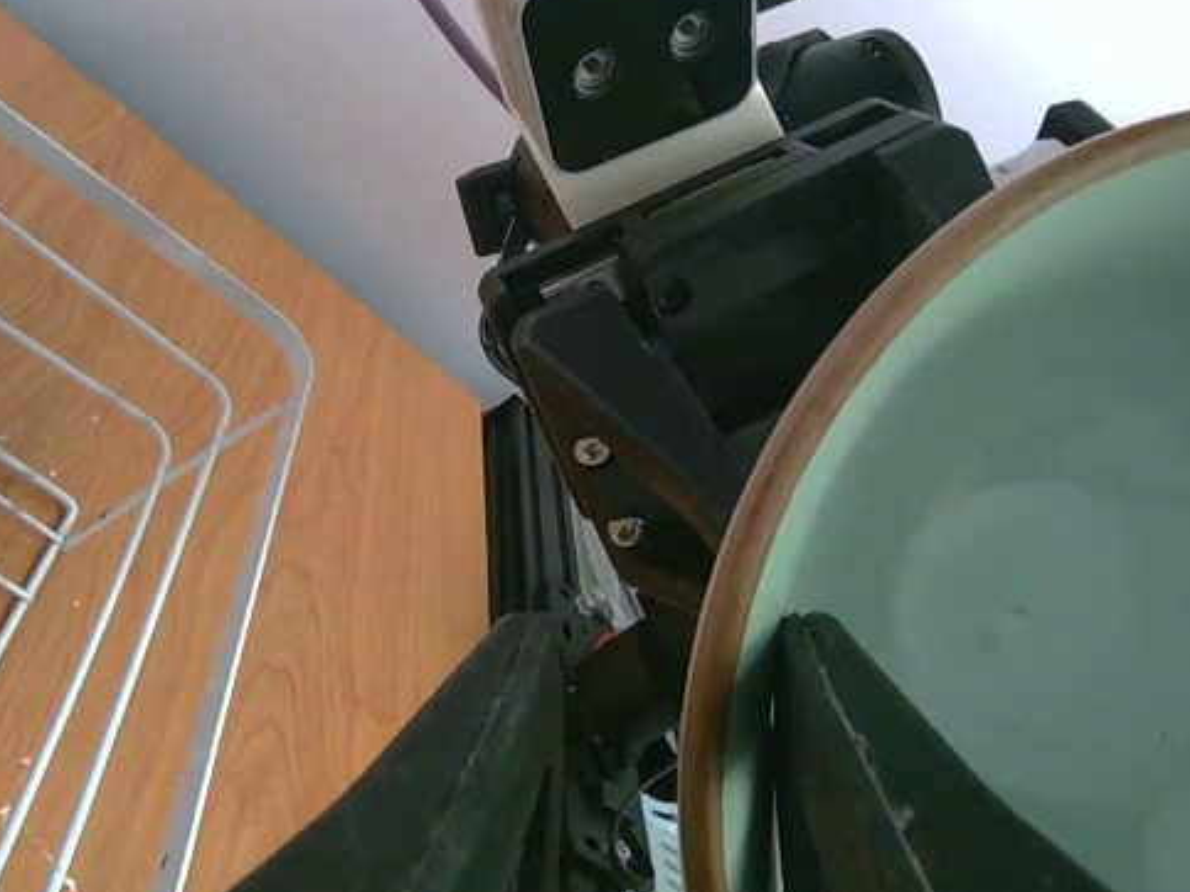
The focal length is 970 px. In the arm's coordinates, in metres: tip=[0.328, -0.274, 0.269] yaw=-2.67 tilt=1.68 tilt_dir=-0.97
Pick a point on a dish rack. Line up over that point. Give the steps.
Dish rack: pixel (20, 737)
Going straight down, the gripper lands at: (663, 673)
Offset right in the picture: about -0.025 m
Offset up in the picture: about 0.174 m (as if seen from straight overhead; perspective puts the point's pixel below the landing spot)
Picture right, in the arm's axes = (cos(yaw), sin(yaw)) = (cos(-2.67), sin(-2.67)) = (-0.891, -0.454)
Picture up, in the arm's axes = (-sin(yaw), cos(yaw)) = (0.454, -0.891)
Move = offset right * picture right + offset up * picture up = -0.025 * (-0.891, -0.454) + 0.174 * (0.454, -0.891) = (0.101, -0.144) m
New position = tip + move = (0.328, -0.274) + (0.101, -0.144) = (0.429, -0.418) m
Distance to move = sqrt(0.101^2 + (-0.144)^2) = 0.176 m
Lined up before moving (within 0.02 m)? 0.176 >= 0.02, so no
